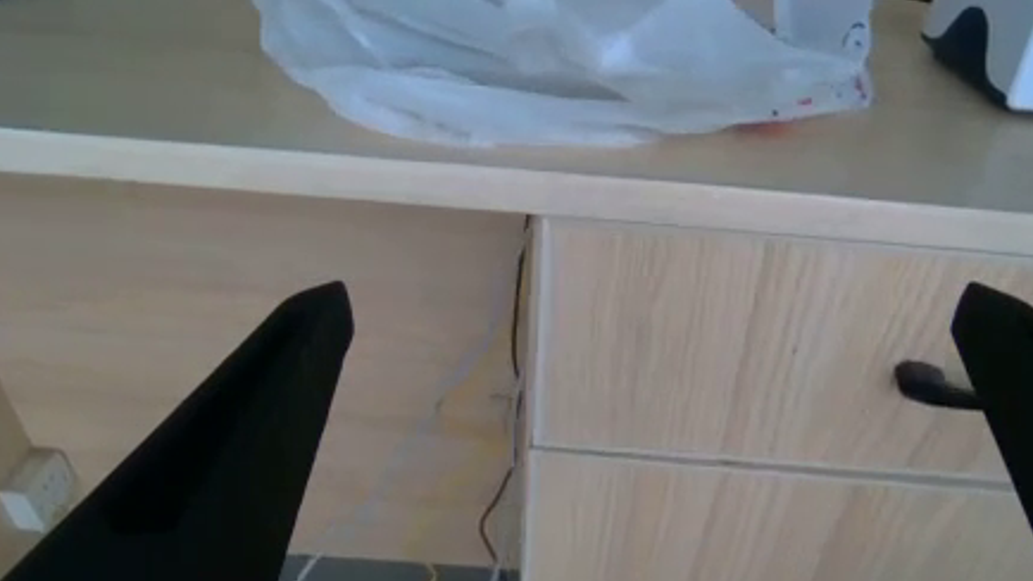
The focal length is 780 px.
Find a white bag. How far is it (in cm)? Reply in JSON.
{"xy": [653, 53], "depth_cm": 24.1}
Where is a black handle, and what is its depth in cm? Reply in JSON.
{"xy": [922, 382], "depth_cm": 33.9}
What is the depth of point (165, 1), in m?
0.425
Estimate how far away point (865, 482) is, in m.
0.393
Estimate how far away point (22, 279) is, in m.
0.908
